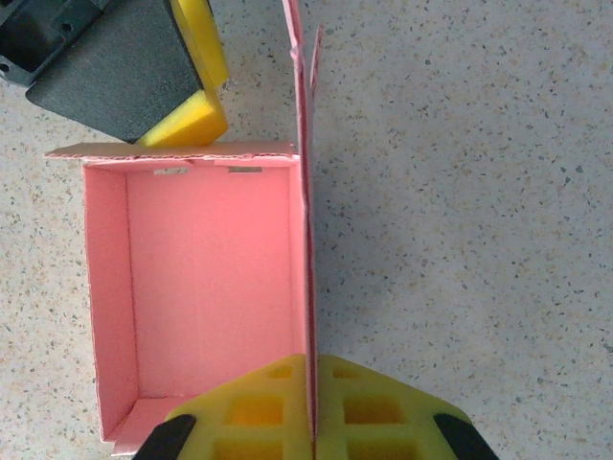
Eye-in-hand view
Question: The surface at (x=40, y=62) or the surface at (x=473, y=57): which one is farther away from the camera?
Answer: the surface at (x=473, y=57)

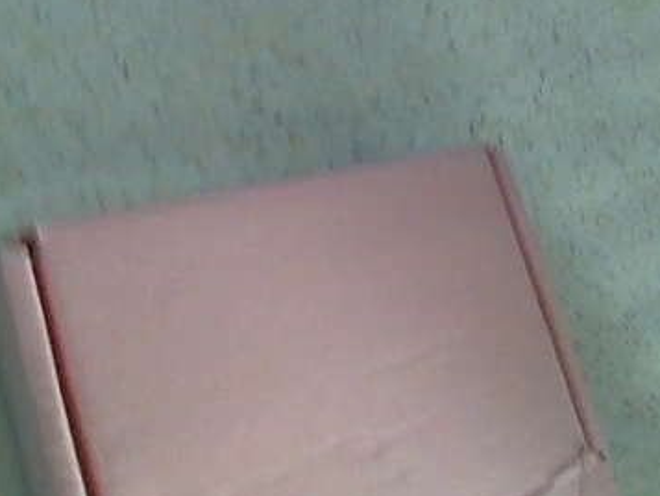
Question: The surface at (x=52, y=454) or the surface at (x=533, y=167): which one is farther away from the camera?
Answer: the surface at (x=533, y=167)

